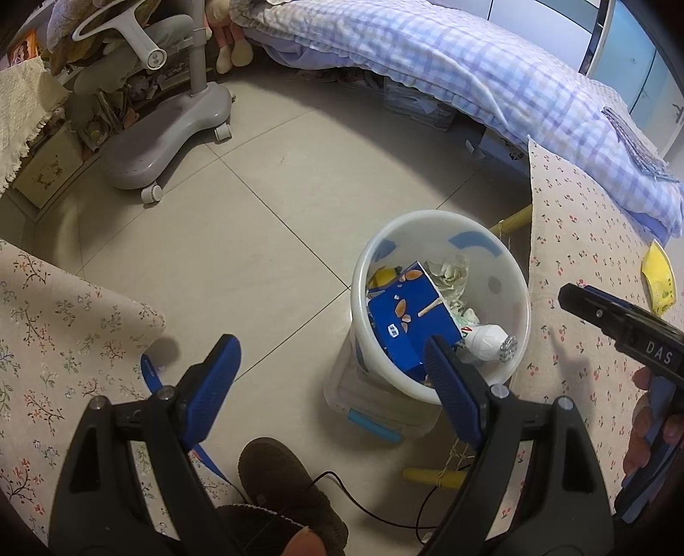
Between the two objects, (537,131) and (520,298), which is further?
(537,131)

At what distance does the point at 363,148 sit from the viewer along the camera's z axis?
2.420 feet

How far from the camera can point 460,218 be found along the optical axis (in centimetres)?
24.9

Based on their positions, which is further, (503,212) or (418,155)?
(418,155)

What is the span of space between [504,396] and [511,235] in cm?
72.2

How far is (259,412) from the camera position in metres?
0.433

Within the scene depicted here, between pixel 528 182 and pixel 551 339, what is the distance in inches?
32.25

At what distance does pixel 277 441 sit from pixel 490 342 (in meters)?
0.404

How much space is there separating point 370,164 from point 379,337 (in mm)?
585

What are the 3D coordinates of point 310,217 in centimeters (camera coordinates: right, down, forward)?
(-5.1, -12.6, 62.1)

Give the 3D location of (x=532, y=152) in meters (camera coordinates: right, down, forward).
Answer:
(0.338, -0.198, 0.316)

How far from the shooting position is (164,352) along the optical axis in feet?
1.548

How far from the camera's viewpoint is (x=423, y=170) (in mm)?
702

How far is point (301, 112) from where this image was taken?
83.3cm

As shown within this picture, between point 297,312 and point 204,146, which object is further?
point 204,146

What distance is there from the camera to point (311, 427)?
42.4 cm

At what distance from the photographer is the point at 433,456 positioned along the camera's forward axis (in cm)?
39.4
